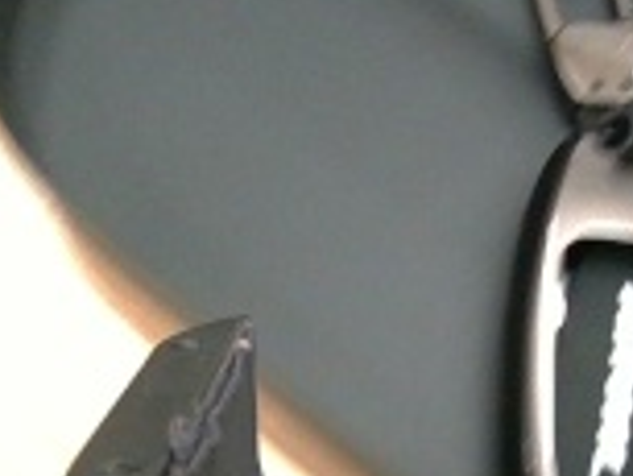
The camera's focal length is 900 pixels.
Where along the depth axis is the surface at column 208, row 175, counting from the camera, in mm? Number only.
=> 202
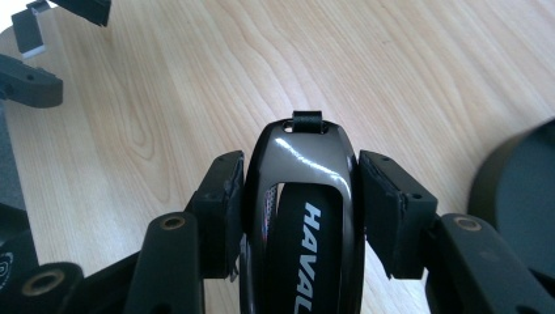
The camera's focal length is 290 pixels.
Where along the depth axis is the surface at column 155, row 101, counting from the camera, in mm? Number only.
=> 229
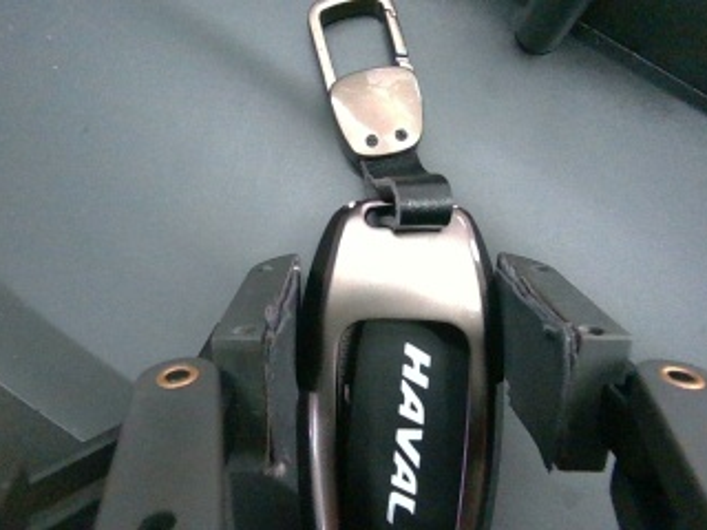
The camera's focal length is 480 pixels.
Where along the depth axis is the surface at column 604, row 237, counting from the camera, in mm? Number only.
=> 116
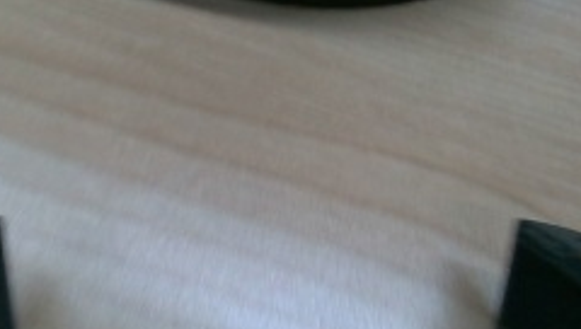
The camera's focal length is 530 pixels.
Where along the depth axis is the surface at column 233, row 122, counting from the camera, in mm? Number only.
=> 119
